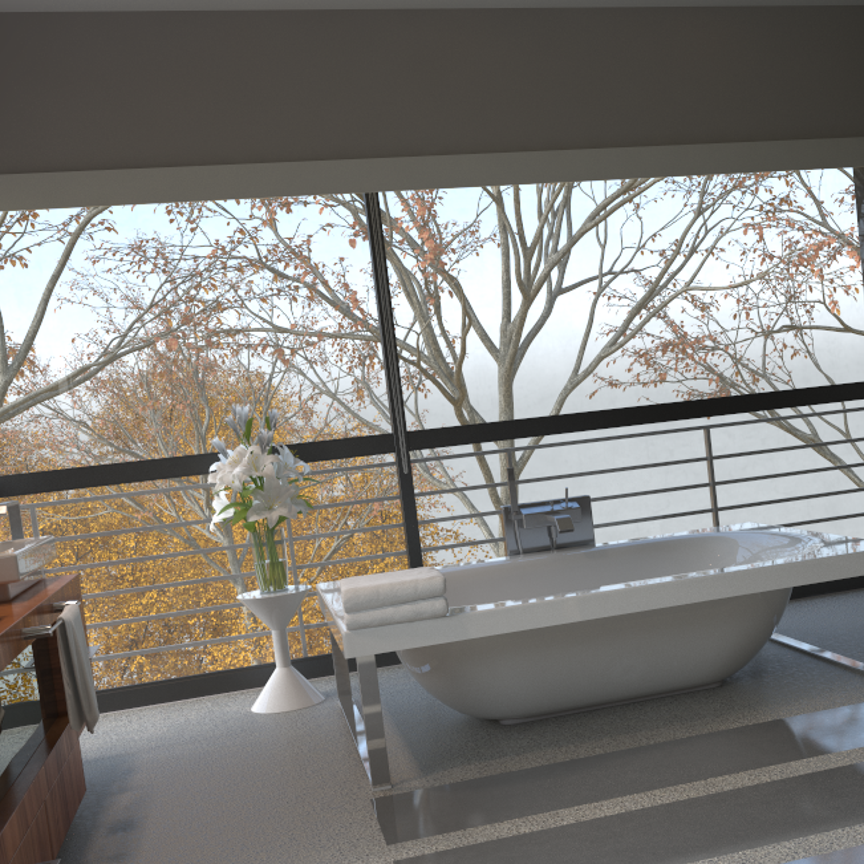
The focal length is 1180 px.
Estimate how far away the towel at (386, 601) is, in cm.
372.9
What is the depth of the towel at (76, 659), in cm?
343.4
